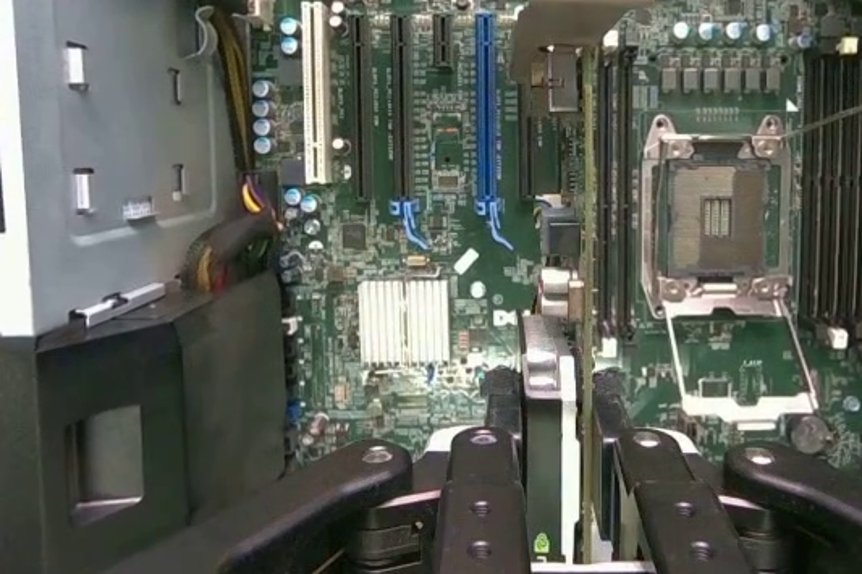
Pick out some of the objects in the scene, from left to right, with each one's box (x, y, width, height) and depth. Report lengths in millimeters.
1. white PCI slot: [301, 2, 31, 182]; 298 mm
2. black PCIe slot: [349, 15, 25, 185]; 307 mm
3. black RAM slot: [390, 16, 24, 184]; 309 mm
4. black RAM slot: [432, 15, 21, 56]; 306 mm
5. blue PCIe slot: [475, 13, 39, 238]; 310 mm
6. black PCIe slot: [518, 86, 17, 114]; 314 mm
7. black PCIe slot: [595, 63, 20, 273]; 319 mm
8. black PCIe slot: [613, 47, 23, 293]; 315 mm
9. silver CPU socket: [640, 115, 152, 204]; 322 mm

